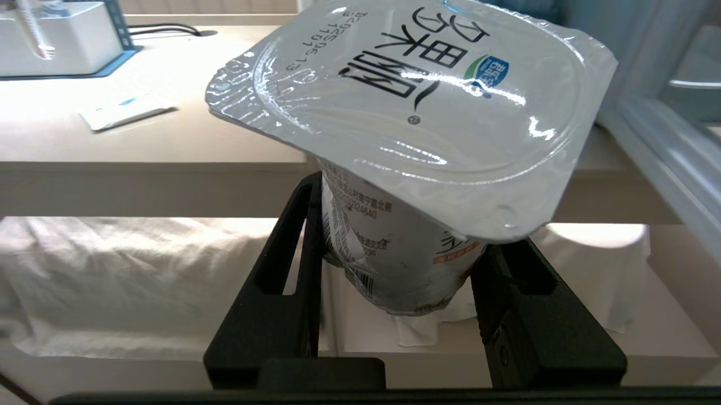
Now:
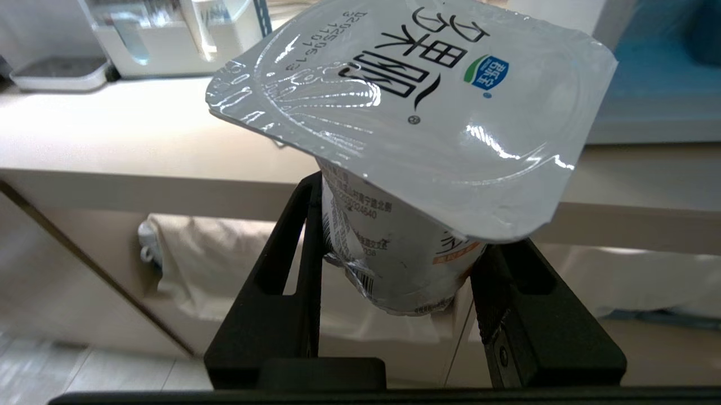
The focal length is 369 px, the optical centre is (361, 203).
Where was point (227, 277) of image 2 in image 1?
[80, 305]
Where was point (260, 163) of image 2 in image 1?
[65, 145]
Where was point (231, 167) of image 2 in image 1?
[28, 150]
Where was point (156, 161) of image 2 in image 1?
out of view
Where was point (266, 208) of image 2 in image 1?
[74, 195]
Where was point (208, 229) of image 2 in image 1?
[55, 248]
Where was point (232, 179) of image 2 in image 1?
[25, 159]
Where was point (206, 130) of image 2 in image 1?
[18, 120]
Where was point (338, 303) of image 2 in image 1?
[206, 323]
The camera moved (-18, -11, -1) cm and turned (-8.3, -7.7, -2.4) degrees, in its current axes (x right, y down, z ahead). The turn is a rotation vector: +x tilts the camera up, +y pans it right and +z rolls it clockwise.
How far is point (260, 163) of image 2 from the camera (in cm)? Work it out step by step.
Same point in image 1: (65, 145)
Lens distortion: small
Without the rotation = (65, 145) rotated by (8.3, 7.7, 2.4) degrees = (134, 86)
Shift in x = 134 - 260 = -126 px
Pixels from centre = 134 - 361 = -227 px
Depth = (focal length * move right - pixels from centre * move ahead) / shift = (369 * (-18) - (-227) * (-1)) / (-126) = (-6642 - 227) / (-126) = -6869 / (-126) = 54.5 cm
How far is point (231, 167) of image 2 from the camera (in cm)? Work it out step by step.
Same point in image 1: (28, 150)
Lens distortion: small
Without the rotation = (28, 150) rotated by (8.3, 7.7, 2.4) degrees = (103, 90)
Shift in x = 103 - 231 = -128 px
Pixels from centre = 103 - 361 = -258 px
Depth = (focal length * move right - pixels from centre * move ahead) / shift = (369 * (-18) - (-258) * (-1)) / (-128) = (-6642 - 258) / (-128) = -6900 / (-128) = 53.9 cm
